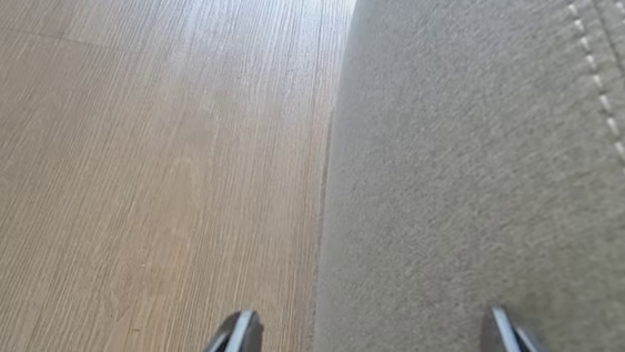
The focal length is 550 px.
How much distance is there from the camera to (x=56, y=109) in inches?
20.92

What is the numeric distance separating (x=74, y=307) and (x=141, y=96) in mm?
227

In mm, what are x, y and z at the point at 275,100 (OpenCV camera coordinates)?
(-37, -76, 589)

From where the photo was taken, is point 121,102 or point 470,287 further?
point 121,102

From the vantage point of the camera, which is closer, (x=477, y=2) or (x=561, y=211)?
(x=561, y=211)

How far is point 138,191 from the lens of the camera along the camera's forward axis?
1.600 ft

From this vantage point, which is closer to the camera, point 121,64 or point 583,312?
point 583,312

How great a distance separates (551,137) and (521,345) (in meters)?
0.052

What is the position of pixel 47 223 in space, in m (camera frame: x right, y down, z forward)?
(-0.210, 0.040, 0.454)

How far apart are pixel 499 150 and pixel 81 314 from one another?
0.368 m

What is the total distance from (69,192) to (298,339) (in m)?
0.227

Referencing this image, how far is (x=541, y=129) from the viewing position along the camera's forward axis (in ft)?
0.408

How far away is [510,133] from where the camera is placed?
0.434ft

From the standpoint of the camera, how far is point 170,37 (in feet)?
2.043

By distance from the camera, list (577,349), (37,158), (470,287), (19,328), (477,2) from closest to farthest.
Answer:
(577,349) < (470,287) < (477,2) < (19,328) < (37,158)

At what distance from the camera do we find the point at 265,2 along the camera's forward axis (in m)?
0.695

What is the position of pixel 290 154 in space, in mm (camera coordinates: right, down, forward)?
(-21, -18, 542)

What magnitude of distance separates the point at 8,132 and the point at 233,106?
7.82 inches

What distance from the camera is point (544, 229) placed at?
112mm

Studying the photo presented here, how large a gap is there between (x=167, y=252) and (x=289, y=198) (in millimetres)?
118

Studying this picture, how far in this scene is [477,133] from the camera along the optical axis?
0.143 metres

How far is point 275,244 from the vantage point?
1.555ft

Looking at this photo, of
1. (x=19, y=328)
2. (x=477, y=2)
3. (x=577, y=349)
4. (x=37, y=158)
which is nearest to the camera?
(x=577, y=349)
